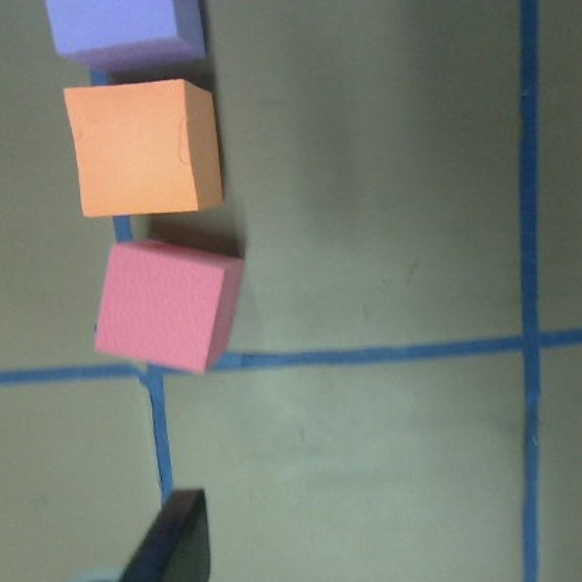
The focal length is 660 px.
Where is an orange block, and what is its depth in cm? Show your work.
Location: (144, 137)
Endpoints: (76, 153), (217, 143)
Size in pixels = √((217 - 76)² + (153 - 143)²) = 141 px
Real size ≈ 7.3 cm
Distance = focal length × real size / size in pixels = 660 × 7.3 / 141 = 34.2 cm
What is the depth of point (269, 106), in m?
0.368
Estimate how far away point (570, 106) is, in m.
0.365
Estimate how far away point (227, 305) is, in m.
0.375
